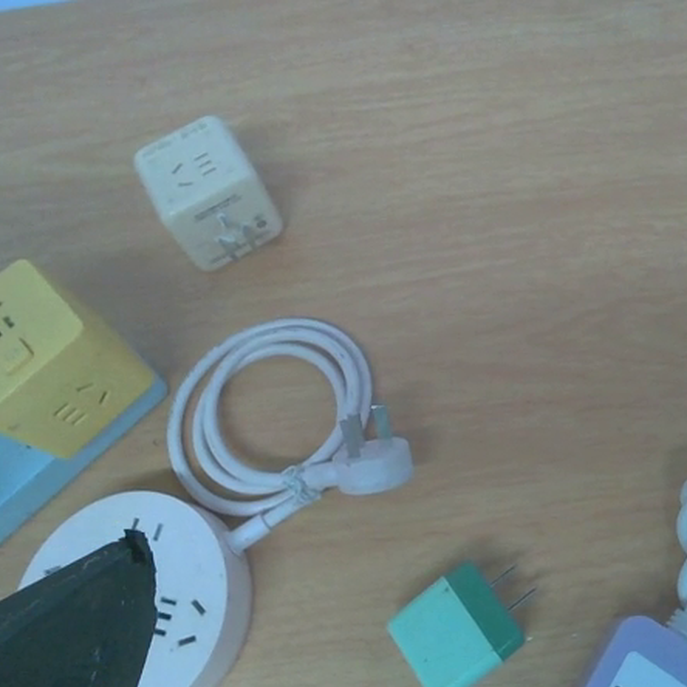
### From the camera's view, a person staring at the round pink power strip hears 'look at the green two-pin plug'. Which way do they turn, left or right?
right

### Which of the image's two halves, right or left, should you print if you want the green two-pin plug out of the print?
left

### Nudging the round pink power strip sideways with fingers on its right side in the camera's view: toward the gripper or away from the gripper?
away from the gripper

